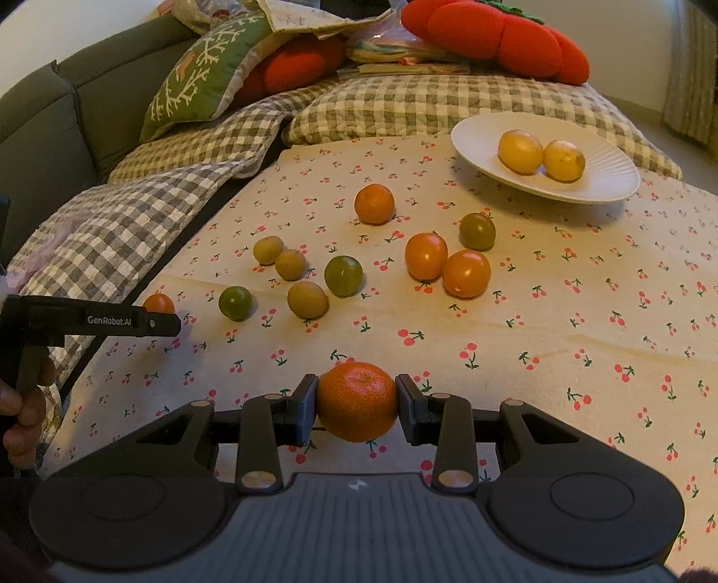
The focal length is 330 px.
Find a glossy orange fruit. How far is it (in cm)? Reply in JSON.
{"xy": [357, 406], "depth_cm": 12.1}
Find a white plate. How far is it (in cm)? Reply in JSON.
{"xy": [609, 179], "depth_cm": 25.2}
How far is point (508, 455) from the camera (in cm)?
7.2
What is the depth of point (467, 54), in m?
0.403
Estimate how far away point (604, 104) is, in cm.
32.2
